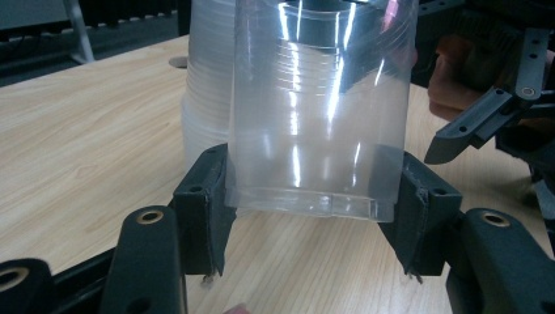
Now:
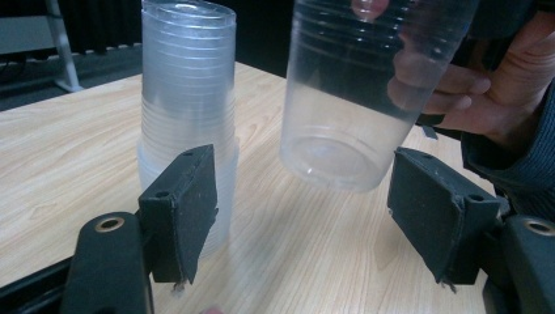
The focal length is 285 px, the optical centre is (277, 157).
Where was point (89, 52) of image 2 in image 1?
[101, 26]
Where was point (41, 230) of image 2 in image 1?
[87, 189]
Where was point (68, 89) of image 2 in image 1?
[83, 63]
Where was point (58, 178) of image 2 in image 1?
[96, 141]
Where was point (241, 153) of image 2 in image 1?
hidden
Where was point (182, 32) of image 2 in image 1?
out of view
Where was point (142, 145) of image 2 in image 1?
[188, 102]
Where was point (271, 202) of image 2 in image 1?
hidden
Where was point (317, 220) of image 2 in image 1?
hidden
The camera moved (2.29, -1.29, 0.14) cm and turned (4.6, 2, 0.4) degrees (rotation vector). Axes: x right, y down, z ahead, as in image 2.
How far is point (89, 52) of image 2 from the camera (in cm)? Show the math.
In image 1: (101, 26)
Lens distortion: small
With the camera's turn undone = (101, 26) rotated by (-4.6, -2, -0.4) degrees = (92, 51)
Disparity in x = 92 - 89 = 3 px, too small to triangulate
Depth by eye ≈ 204.4 cm
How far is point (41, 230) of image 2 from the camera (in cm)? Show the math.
In image 1: (87, 189)
Lens distortion: small
With the camera's turn undone = (87, 189) rotated by (-4.6, -2, -0.4) degrees = (70, 215)
Disparity in x = 70 - 41 = 29 px
Pixels from centre = 70 - 277 = -207 px
Depth = (focal length * move right - pixels from centre * move ahead) / disparity = (285 * 2.29 - (-207) * 0.14) / 29 = (652.65 - (-28.98)) / 29 = 681.63 / 29 = 23.5 cm
